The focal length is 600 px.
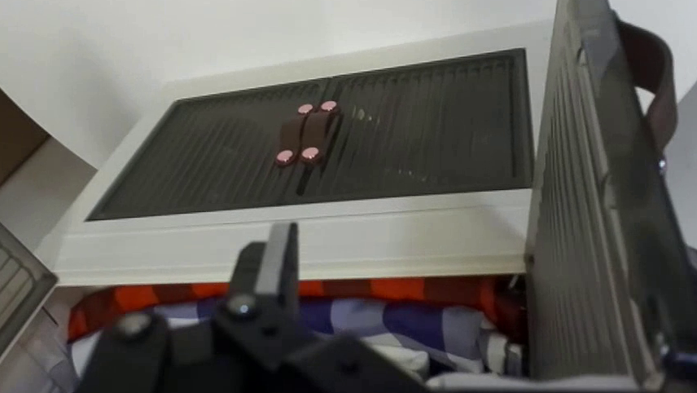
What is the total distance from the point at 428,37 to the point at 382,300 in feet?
1.093

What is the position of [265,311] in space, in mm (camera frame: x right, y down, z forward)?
(-16, 22, 115)

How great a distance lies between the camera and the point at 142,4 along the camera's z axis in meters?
0.692

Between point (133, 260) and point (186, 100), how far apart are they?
27.3 cm

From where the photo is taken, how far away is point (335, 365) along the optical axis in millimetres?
93

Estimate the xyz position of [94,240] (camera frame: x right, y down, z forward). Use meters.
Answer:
(-0.220, 0.038, 0.519)

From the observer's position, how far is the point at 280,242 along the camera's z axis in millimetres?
143

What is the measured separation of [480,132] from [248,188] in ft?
0.661

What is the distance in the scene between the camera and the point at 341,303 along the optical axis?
441 mm

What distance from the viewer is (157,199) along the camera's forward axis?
54.6 centimetres

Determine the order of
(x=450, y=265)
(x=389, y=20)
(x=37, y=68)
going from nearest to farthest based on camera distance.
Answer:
(x=450, y=265) < (x=389, y=20) < (x=37, y=68)

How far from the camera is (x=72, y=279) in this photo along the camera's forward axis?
496mm

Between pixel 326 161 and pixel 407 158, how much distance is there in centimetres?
7.5

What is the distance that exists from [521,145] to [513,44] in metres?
0.174

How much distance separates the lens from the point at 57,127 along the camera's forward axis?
0.854 meters

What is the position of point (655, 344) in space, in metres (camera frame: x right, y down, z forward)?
(0.051, 0.024, 0.099)

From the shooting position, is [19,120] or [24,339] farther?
[19,120]

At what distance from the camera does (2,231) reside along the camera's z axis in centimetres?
47.3

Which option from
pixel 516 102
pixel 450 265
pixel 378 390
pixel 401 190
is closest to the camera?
pixel 378 390

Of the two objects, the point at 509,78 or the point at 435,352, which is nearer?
the point at 435,352

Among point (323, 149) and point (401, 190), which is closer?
point (401, 190)

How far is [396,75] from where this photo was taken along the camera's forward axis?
23.85 inches

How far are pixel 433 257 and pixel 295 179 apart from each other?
0.510ft
